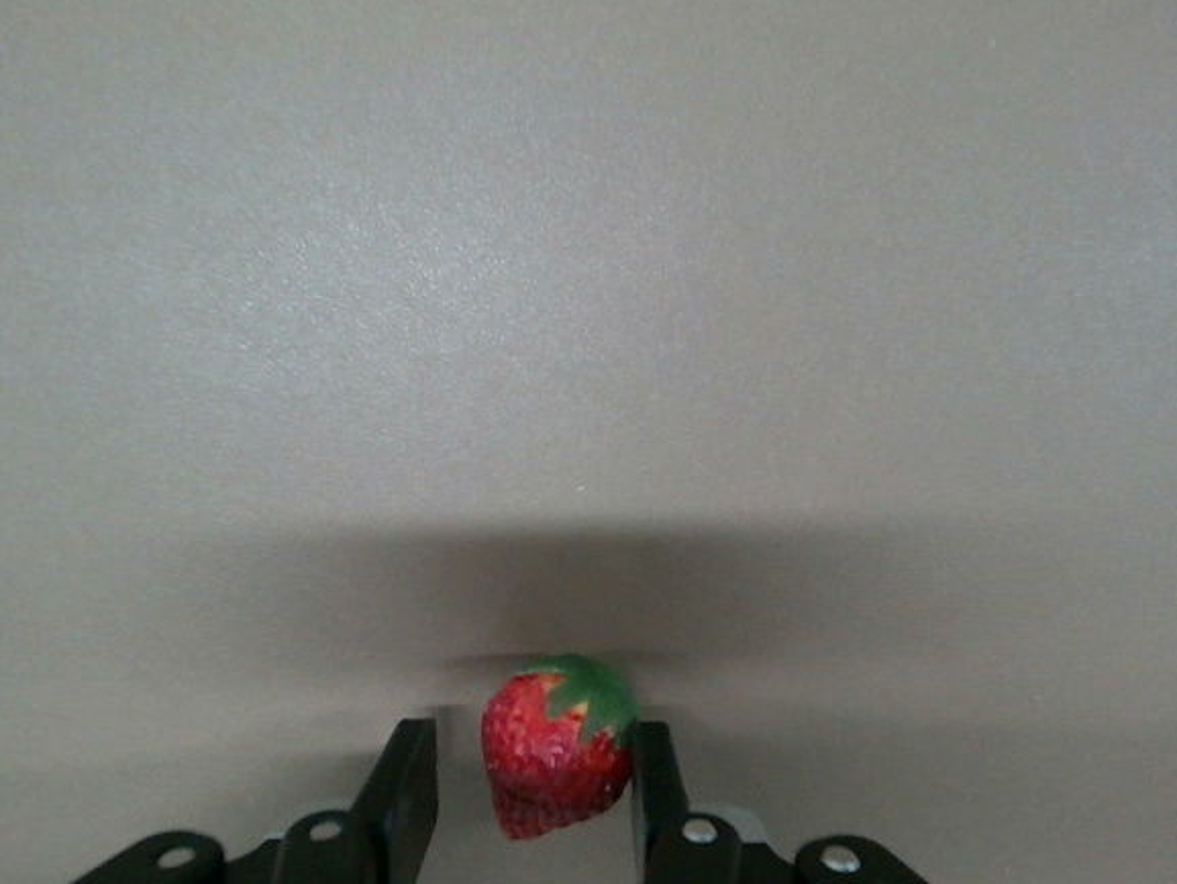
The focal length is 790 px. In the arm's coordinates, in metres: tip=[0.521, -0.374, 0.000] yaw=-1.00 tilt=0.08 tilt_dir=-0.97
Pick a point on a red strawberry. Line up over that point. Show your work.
Red strawberry: at (559, 723)
Going straight down, the gripper lands at: (527, 767)
Gap right in the picture ≈ 0.006 m
Gap up in the picture ≈ 0.017 m
Picture right, in the arm's axes = (cos(yaw), sin(yaw)) = (cos(-1.00), sin(-1.00)) = (0.540, -0.841)
Picture up, in the arm's axes = (-sin(yaw), cos(yaw)) = (0.841, 0.540)
Move = gap right * picture right + gap up * picture up = 0.006 * (0.540, -0.841) + 0.017 * (0.841, 0.540) = (0.018, 0.004) m
Goal = tip + move = (0.521, -0.374) + (0.018, 0.004) = (0.539, -0.370) m
Distance to move = sqrt(0.018^2 + 0.004^2) = 0.018 m
Already lined up (within 0.02 m)? 0.018 < 0.02, so yes
